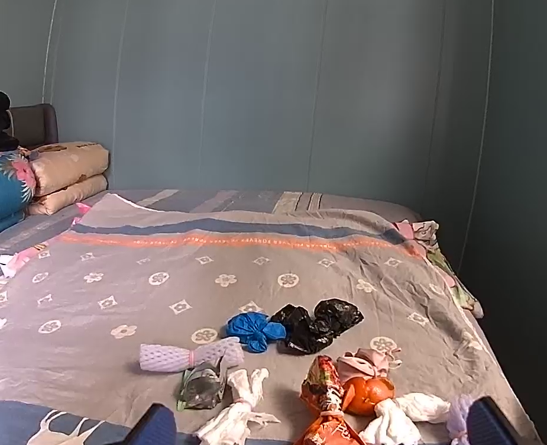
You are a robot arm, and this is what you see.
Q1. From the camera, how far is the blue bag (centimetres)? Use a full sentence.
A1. The blue bag appears at a camera distance of 54.8 cm.

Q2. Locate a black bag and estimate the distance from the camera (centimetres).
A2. 317,322, 53.3 cm

